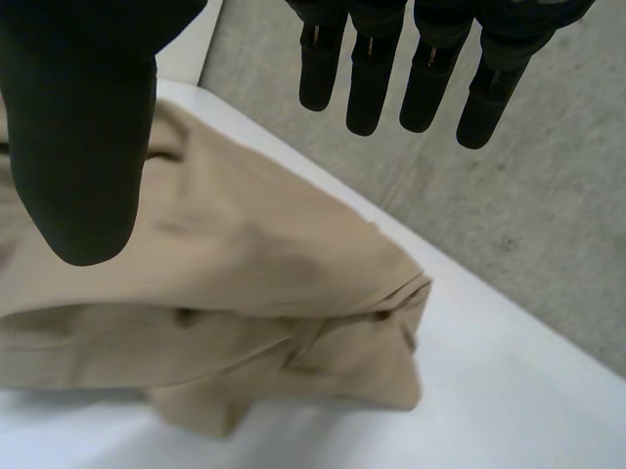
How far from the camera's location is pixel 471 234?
2.089 ft

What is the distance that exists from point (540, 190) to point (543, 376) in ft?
0.899

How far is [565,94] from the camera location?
21.21 inches

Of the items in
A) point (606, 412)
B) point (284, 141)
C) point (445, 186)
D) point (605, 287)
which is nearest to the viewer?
point (606, 412)

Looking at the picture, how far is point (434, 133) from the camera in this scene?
0.650 metres

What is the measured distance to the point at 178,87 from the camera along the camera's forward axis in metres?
0.868

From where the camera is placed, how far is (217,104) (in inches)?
34.75

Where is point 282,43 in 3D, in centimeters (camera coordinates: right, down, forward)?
(-5.7, -39.5, 80.6)

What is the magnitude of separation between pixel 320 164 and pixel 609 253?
501mm

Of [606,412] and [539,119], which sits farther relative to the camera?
[539,119]

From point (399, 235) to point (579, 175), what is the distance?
0.883 feet

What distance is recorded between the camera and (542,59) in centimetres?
54.9

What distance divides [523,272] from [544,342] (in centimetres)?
11.5

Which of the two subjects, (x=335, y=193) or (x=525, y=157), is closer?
(x=525, y=157)

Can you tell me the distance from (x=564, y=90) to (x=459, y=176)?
0.184 metres

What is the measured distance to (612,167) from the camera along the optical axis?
0.519 meters

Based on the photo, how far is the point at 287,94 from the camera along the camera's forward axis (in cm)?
81.4

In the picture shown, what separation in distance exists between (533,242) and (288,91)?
54.7cm

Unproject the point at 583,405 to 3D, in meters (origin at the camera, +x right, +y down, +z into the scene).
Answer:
(0.303, 0.194, 0.422)

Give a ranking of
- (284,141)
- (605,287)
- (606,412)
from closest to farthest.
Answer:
1. (606,412)
2. (605,287)
3. (284,141)

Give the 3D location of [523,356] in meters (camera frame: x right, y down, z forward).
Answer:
(0.260, 0.152, 0.464)

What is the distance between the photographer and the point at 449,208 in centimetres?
65.3

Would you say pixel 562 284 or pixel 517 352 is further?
pixel 562 284
